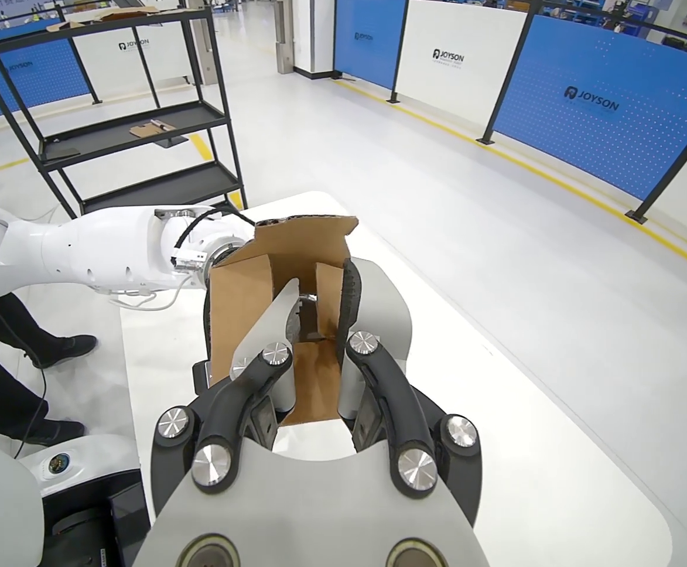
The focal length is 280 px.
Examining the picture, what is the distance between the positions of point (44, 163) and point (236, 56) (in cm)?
425.7

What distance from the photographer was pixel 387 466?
0.062 meters

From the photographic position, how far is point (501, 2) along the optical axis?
247.2cm

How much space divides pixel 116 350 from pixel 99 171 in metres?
1.648

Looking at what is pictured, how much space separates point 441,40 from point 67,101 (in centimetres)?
398.9

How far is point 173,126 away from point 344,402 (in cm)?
141.4

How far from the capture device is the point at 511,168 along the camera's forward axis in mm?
2378

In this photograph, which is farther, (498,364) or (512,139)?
(512,139)

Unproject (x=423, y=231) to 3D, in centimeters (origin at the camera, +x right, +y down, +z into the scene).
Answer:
(48.3, -31.7, 176.3)

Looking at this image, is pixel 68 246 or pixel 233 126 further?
pixel 233 126

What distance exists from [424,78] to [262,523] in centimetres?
386.2

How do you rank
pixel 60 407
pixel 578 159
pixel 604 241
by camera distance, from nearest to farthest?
pixel 60 407
pixel 604 241
pixel 578 159

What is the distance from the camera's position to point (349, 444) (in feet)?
1.347

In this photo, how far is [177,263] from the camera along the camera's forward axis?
0.284 m

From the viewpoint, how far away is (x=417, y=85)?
311.2cm

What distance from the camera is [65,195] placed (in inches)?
65.36

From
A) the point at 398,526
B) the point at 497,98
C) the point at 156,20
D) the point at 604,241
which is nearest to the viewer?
the point at 398,526

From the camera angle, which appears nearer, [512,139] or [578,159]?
[578,159]

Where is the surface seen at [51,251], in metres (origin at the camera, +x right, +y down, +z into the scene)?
(-0.362, -0.039, 0.313)

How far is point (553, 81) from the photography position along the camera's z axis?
2139 mm

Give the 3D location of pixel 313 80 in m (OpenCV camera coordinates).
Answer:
(-0.442, -2.858, 3.787)

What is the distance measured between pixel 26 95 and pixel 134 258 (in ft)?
13.222

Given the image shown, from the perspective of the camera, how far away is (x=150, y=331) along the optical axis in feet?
1.663
